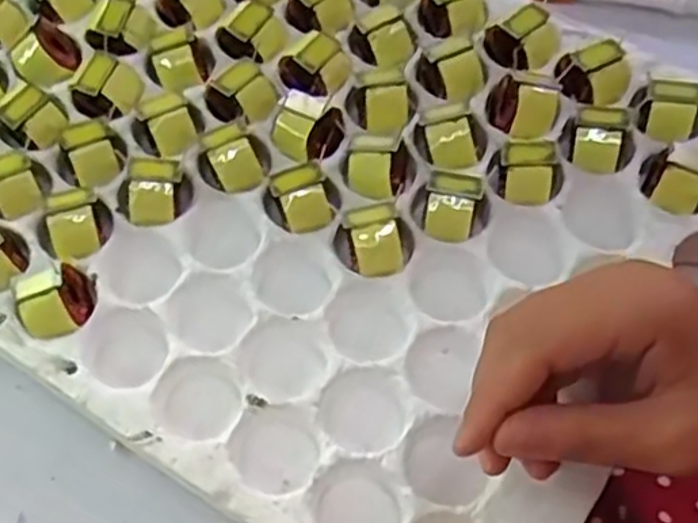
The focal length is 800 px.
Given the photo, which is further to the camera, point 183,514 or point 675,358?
point 183,514

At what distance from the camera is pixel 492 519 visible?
29.0cm

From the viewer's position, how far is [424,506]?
295 millimetres

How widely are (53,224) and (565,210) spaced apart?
22.0 centimetres

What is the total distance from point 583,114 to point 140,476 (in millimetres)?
247

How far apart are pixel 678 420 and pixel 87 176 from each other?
0.850 feet

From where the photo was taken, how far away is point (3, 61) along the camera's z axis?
39.3 centimetres

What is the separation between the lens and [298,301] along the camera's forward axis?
0.36 meters

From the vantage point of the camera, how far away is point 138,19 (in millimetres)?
396

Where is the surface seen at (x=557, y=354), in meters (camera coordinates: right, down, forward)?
(0.067, 0.030, 0.260)

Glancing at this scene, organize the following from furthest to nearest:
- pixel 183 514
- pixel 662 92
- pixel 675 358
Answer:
1. pixel 662 92
2. pixel 183 514
3. pixel 675 358

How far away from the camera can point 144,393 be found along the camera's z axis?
31.2cm

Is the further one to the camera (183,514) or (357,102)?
(357,102)

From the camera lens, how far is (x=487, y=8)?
16.40 inches

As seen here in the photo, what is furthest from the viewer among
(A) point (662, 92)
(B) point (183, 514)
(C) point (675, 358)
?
(A) point (662, 92)

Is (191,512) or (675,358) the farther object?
(191,512)

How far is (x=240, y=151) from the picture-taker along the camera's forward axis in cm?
35.5

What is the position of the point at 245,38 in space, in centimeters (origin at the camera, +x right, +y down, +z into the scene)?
(-5.0, -10.6, 39.1)

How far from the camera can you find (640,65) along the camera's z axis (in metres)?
0.39

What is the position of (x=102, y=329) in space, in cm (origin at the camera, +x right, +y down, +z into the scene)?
(-10.5, 2.9, 33.3)

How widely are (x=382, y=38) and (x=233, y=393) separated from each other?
184 millimetres

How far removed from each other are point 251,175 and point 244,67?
5.6cm

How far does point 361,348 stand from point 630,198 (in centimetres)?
13.5
